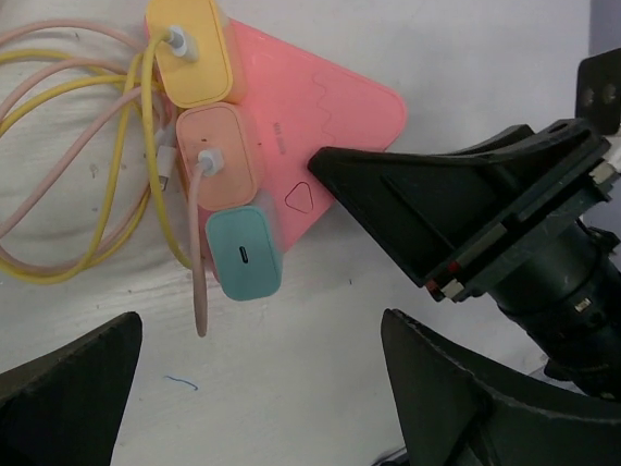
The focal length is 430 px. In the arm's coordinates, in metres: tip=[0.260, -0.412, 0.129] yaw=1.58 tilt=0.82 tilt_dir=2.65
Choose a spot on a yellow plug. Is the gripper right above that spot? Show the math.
Yellow plug: pixel (207, 81)
Going straight down, the gripper lands at: (222, 293)
Error right in the picture: about -0.009 m
Error up in the picture: about 0.084 m
Picture right, in the arm's axes = (cos(yaw), sin(yaw)) = (cos(1.58), sin(1.58)) = (-0.009, 1.000)
Picture up, in the arm's axes = (-sin(yaw), cos(yaw)) = (-1.000, -0.009)
Move = error right * picture right + error up * picture up = -0.009 * (-0.009, 1.000) + 0.084 * (-1.000, -0.009) = (-0.084, -0.010) m
New position = tip + move = (0.260, -0.412) + (-0.084, -0.010) = (0.176, -0.422) m
Length of the move = sqrt((-0.084)^2 + (-0.010)^2) = 0.085 m
Lined up (within 0.02 m)? 0.085 >= 0.02, so no
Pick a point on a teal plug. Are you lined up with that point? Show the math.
Teal plug: pixel (243, 238)
Going straight down, the gripper lands at: (222, 293)
Error right in the picture: about 0.005 m
Error up in the picture: about 0.024 m
Picture right, in the arm's axes = (cos(yaw), sin(yaw)) = (cos(1.58), sin(1.58)) = (-0.009, 1.000)
Picture up, in the arm's axes = (-sin(yaw), cos(yaw)) = (-1.000, -0.009)
Move = error right * picture right + error up * picture up = 0.005 * (-0.009, 1.000) + 0.024 * (-1.000, -0.009) = (-0.024, 0.005) m
New position = tip + move = (0.260, -0.412) + (-0.024, 0.005) = (0.236, -0.407) m
Length of the move = sqrt((-0.024)^2 + 0.005^2) = 0.025 m
Lined up (within 0.02 m)? 0.025 >= 0.02, so no
